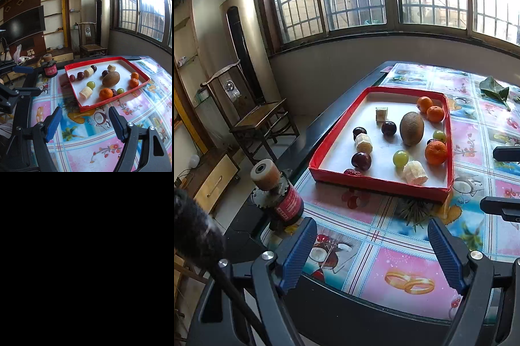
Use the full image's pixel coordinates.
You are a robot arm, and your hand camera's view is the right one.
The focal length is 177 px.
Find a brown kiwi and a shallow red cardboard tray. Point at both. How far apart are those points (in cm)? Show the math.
Brown kiwi: at (411, 128), depth ≈ 26.2 cm
Shallow red cardboard tray: at (449, 139), depth ≈ 26.3 cm
Difference in the image plane ≈ 6.5 cm
Depth difference = 26.3 − 26.2 = 0.1 cm
Total distance = √(difference in the image plane² + depth difference²) = √(6.5² + 0.1²) = 6.5 cm
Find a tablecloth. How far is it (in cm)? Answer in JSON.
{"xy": [403, 279], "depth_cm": 15.6}
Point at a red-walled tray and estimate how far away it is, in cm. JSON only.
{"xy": [328, 147], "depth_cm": 29.0}
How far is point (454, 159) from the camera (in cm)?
26.5
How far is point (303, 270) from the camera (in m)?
0.170
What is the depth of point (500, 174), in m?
0.233
